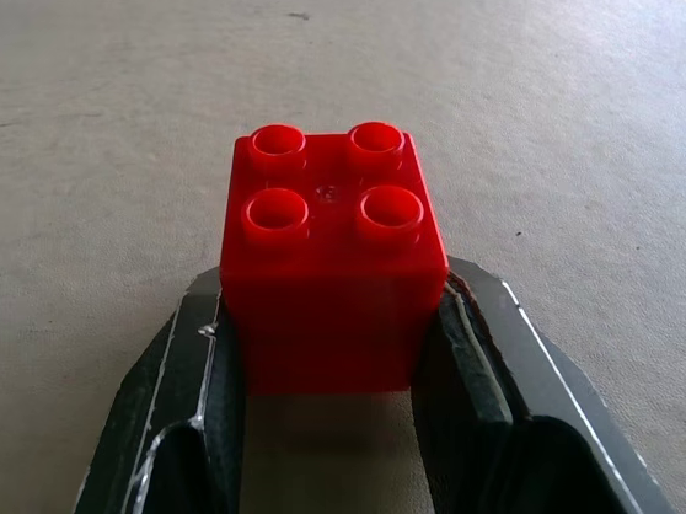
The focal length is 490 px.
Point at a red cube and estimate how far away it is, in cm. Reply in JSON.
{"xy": [335, 264], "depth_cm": 6.7}
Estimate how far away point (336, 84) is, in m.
0.161
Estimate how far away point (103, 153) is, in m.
0.142
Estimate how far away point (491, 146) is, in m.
0.139
